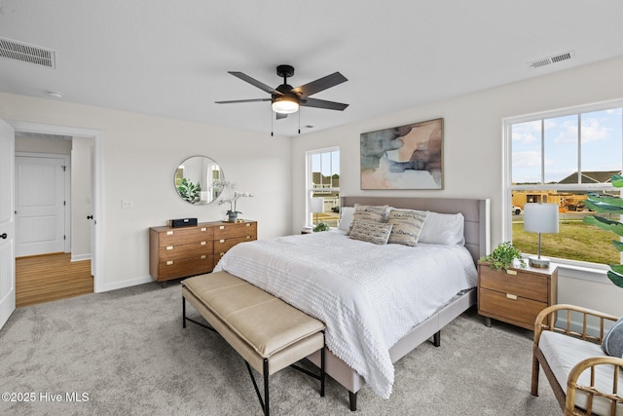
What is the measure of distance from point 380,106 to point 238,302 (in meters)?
3.04

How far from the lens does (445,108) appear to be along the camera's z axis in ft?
11.8

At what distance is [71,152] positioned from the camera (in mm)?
5656

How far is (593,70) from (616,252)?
5.66ft

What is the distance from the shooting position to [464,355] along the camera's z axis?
7.71 feet

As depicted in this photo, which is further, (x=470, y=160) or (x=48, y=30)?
(x=470, y=160)

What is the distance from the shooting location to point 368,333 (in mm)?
1765

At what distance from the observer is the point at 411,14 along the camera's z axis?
1.88 m

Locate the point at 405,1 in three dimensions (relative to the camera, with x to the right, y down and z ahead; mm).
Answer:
(576, -1266, 1755)

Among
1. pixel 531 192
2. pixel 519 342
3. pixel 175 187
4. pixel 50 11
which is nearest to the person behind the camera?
pixel 50 11

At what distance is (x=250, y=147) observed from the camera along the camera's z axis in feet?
17.6

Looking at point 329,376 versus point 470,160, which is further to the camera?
point 470,160

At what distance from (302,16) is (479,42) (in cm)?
140

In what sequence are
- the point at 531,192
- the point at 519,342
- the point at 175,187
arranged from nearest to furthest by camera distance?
the point at 519,342, the point at 531,192, the point at 175,187

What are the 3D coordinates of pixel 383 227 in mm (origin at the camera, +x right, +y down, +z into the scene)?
(845, 230, 3381)

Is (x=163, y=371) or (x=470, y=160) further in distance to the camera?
(x=470, y=160)

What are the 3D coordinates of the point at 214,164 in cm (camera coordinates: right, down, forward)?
(-166, -75, 491)

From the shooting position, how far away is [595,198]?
6.37ft

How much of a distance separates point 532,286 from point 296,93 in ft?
8.82

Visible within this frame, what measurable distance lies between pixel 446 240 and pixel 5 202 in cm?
473

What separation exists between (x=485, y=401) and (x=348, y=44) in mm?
2695

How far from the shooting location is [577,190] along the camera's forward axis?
2803 mm

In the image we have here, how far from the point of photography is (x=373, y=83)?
3043 millimetres
